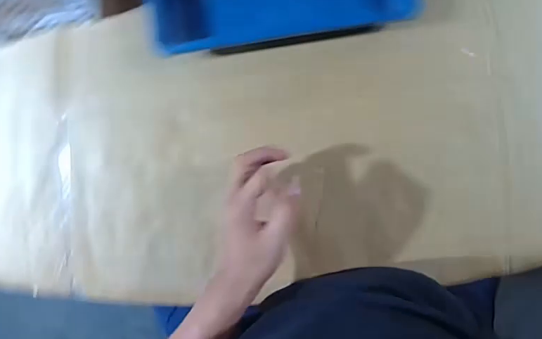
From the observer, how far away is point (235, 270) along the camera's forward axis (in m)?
0.447

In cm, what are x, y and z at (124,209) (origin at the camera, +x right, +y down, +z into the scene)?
(-19.9, 6.0, 57.5)

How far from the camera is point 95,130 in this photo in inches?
22.72

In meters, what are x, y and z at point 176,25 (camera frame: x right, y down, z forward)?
(-0.129, -0.194, 0.557)

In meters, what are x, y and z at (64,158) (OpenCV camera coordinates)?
(-0.299, -0.006, 0.581)

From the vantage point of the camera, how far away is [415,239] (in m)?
0.533

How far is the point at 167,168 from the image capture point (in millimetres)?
571

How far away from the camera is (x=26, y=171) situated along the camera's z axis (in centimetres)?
58.7

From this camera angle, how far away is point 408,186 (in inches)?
21.15

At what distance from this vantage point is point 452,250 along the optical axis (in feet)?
1.725

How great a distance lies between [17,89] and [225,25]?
34.8 cm

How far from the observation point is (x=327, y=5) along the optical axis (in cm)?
54.5

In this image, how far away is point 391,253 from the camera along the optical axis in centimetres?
53.5
